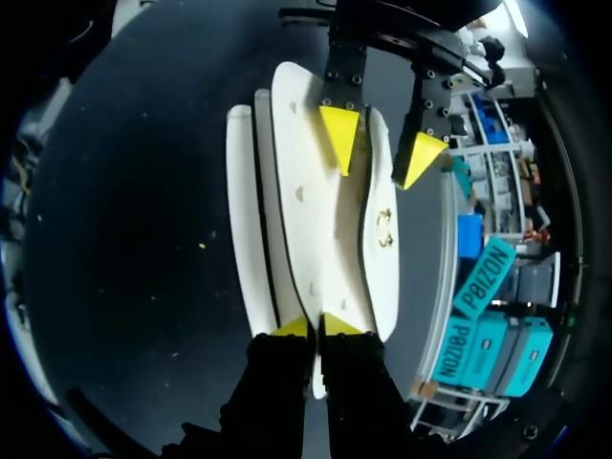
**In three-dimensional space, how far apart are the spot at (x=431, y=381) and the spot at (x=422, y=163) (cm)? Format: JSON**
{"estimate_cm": 110.7}

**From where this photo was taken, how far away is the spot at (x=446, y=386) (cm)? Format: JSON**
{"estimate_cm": 66.9}

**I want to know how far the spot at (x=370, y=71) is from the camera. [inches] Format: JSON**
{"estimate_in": 9.8}

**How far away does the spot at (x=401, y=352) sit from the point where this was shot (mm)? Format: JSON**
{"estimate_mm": 321}

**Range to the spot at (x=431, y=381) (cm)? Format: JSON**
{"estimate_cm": 71.1}

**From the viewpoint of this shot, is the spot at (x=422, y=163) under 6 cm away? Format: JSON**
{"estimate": false}

